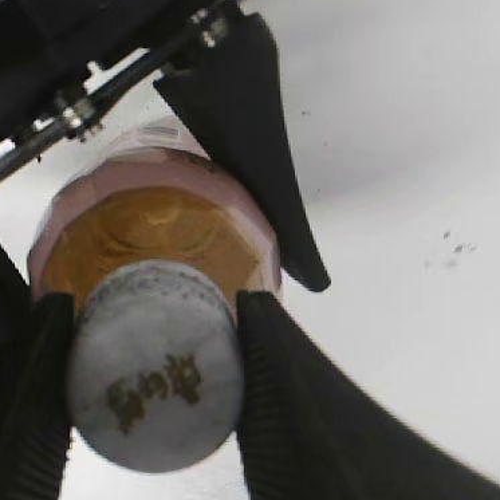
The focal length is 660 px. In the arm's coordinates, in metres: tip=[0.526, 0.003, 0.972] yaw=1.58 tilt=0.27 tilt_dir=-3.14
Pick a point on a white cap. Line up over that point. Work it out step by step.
White cap: at (154, 366)
Going straight down, the gripper lands at: (157, 345)
Error right in the picture ~ 0.000 m
Error up in the picture ~ 0.005 m (measured parallel to the ground, though from here the point appears below the landing spot)
Picture right, in the arm's axes = (cos(yaw), sin(yaw)) = (cos(1.58), sin(1.58)) = (-0.009, 1.000)
Picture up, in the arm's axes = (-sin(yaw), cos(yaw)) = (-1.000, -0.009)
Move = error right * picture right + error up * picture up = 0.000 * (-0.009, 1.000) + 0.005 * (-1.000, -0.009) = (-0.005, 0.000) m
Goal = tip + move = (0.526, 0.003) + (-0.005, 0.000) = (0.521, 0.003) m
Length of the move = sqrt((-0.005)**2 + 0.000**2) = 0.005 m
Already lined up (within 0.02 m)? 0.005 < 0.02, so yes
